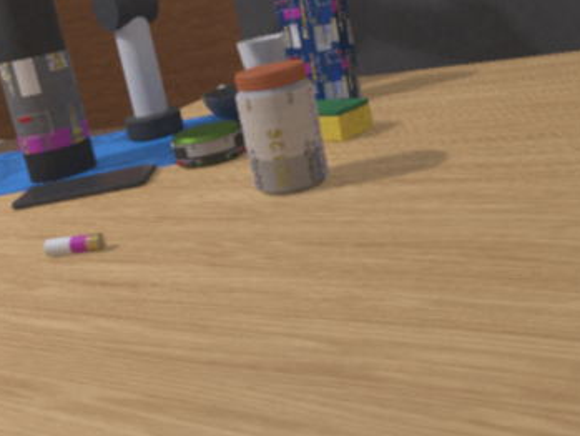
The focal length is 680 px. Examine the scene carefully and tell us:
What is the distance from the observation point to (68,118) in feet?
2.737

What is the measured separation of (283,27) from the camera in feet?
3.125

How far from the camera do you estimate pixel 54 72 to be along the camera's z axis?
81.2cm

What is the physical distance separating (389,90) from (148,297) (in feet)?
2.054

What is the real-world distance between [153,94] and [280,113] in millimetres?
444

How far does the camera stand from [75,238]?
0.561 m

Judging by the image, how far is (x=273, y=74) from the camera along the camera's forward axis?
56.8 cm

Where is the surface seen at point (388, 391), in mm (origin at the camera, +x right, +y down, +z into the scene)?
(43, 76, 313)

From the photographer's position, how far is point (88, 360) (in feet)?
1.280

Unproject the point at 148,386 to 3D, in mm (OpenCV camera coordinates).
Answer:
(-72, 85, 352)

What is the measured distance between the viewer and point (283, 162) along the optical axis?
0.591m

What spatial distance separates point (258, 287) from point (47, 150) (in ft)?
1.635

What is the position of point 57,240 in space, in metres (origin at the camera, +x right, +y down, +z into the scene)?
(-0.195, 0.019, 0.565)

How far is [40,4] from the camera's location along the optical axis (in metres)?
0.790

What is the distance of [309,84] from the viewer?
0.591 meters
